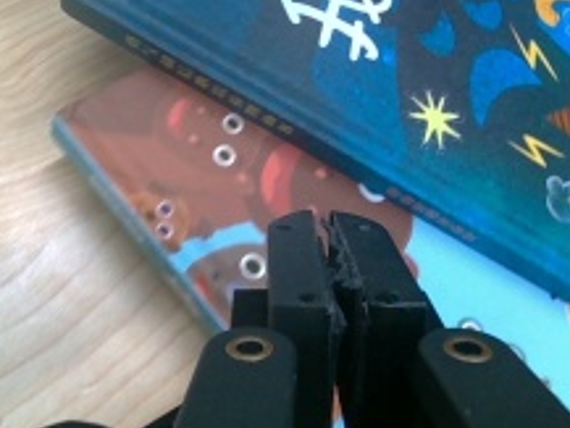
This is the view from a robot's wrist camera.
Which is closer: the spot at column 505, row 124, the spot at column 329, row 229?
The spot at column 329, row 229.

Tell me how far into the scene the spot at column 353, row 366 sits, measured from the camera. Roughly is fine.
8 centimeters.

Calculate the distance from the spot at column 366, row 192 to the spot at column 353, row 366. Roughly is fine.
8 centimeters.

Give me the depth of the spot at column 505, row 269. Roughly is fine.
17 centimeters.

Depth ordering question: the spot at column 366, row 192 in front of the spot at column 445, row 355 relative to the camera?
No.

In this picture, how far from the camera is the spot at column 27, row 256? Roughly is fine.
14 centimeters.

